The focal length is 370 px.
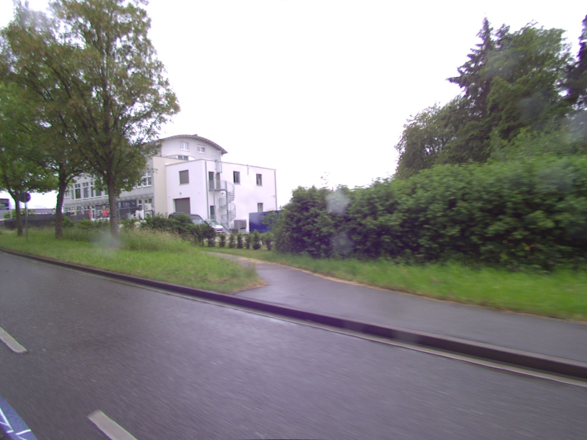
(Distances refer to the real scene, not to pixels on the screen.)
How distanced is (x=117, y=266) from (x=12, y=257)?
9.10 m

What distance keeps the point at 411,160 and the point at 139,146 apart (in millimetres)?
48322

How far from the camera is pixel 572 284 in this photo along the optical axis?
5.91 m

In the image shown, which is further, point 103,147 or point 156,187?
point 156,187

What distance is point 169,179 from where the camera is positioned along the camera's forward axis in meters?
49.2

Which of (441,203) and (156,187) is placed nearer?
(441,203)

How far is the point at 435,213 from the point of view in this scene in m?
9.28

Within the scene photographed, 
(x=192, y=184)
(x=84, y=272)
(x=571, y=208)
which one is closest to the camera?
(x=571, y=208)

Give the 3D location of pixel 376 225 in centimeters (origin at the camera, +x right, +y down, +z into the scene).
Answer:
(221, 15, 982)

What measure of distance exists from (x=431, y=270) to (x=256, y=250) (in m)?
10.3

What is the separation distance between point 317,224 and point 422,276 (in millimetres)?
5914

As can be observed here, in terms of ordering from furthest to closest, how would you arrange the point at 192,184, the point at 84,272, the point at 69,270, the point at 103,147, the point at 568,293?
the point at 192,184
the point at 103,147
the point at 69,270
the point at 84,272
the point at 568,293

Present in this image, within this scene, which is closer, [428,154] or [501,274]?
[501,274]

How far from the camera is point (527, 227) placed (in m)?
8.32

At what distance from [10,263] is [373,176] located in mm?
14201

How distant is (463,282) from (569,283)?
1717 mm

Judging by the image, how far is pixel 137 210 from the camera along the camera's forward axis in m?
48.9

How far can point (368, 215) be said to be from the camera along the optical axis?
34.6 feet

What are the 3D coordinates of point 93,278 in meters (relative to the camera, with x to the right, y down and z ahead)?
(-5.55, 1.58, 9.97)

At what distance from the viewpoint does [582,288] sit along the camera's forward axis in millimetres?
5616

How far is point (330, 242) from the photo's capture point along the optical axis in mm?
12488

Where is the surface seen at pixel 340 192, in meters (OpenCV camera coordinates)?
(1.57, -0.90, 12.20)

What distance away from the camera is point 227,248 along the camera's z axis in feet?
66.9
